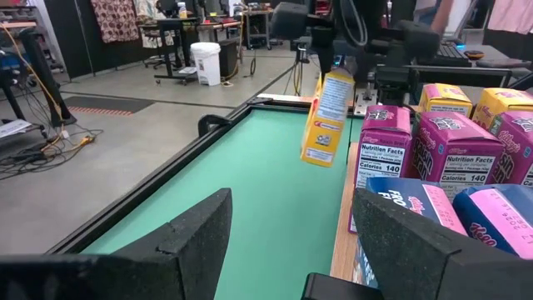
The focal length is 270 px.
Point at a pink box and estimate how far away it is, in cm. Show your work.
Pixel: (384, 152)
Edge pixels: (359, 144), (410, 150)
Size in pixels = √((410 - 359)² + (150 - 144)²) = 51 px
Physical size ≈ 4.2 cm
Depth = focal length · physical size / size in pixels = 270 · 4.2 / 51 = 22.2 cm
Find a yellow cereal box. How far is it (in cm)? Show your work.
Pixel: (326, 117)
Edge pixels: (314, 163), (340, 68)
Size in pixels = √((340 - 314)² + (163 - 68)²) = 98 px
Physical size ≈ 12.5 cm
Depth = focal length · physical size / size in pixels = 270 · 12.5 / 98 = 34.4 cm
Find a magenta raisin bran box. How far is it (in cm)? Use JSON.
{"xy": [511, 127], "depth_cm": 24.1}
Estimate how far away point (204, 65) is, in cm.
323.6
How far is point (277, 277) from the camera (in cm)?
29.9
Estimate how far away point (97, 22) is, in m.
3.639
